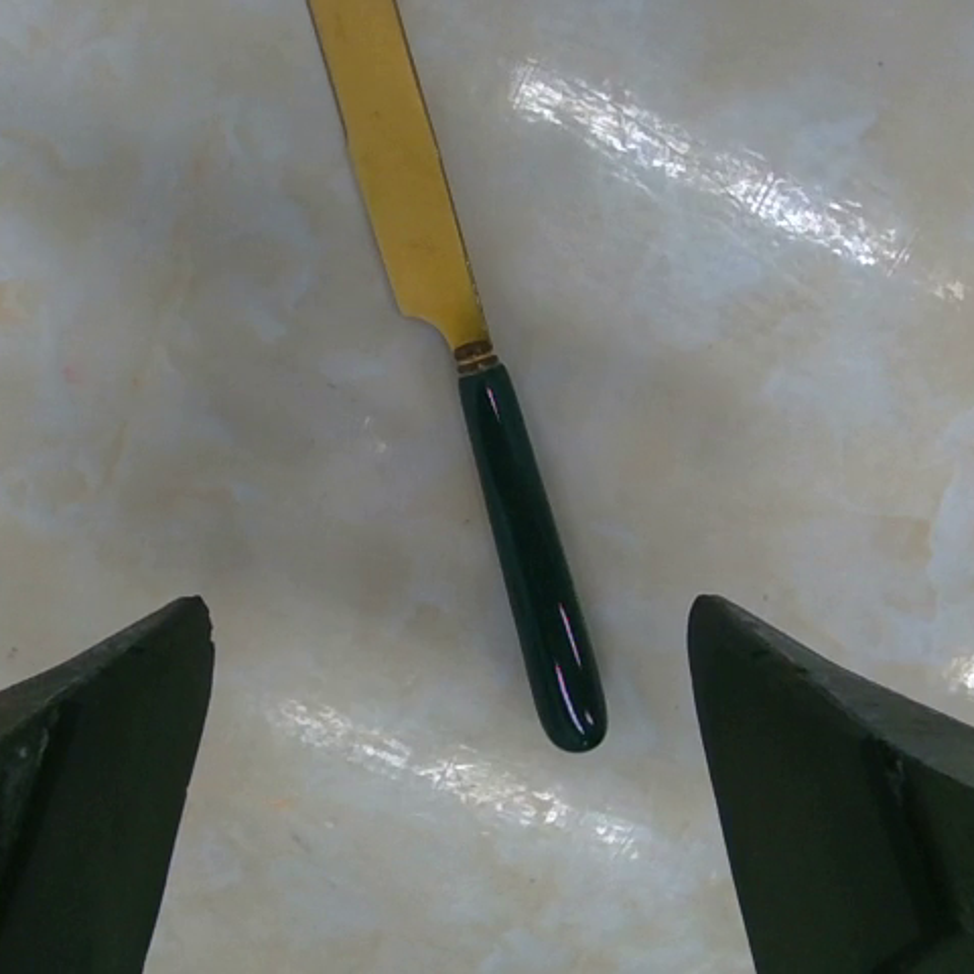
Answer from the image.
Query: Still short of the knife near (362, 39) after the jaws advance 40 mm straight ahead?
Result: yep
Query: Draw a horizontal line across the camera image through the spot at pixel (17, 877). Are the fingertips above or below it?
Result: above
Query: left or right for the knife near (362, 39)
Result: left
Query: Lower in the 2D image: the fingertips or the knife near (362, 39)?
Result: the fingertips
